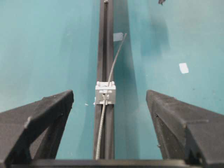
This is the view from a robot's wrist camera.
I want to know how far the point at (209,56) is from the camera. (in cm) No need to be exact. 33 cm
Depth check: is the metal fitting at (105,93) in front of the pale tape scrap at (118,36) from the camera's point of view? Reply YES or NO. YES
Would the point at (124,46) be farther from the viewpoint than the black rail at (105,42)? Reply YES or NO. YES
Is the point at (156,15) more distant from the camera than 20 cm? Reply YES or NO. YES
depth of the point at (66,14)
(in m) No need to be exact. 0.38 m
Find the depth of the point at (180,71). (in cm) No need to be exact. 31 cm
